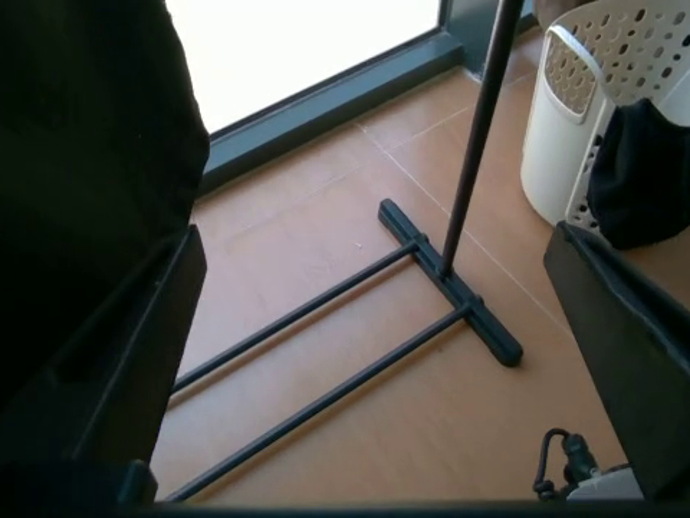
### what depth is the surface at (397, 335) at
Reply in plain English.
Seen from the camera, the surface at (397, 335) lies at a depth of 85.7 cm.

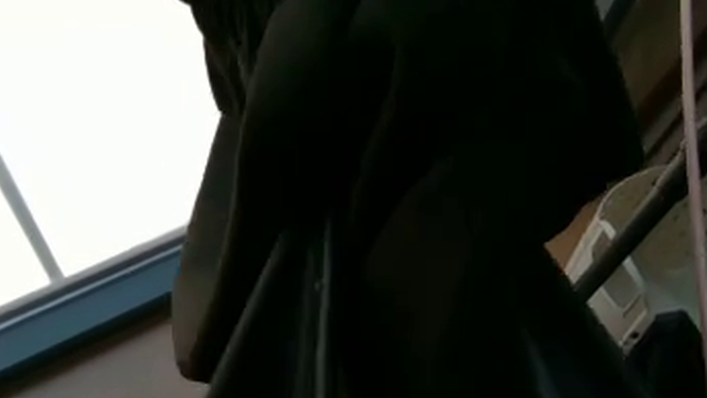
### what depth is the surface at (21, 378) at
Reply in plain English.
Seen from the camera, the surface at (21, 378) lies at a depth of 110.7 cm.

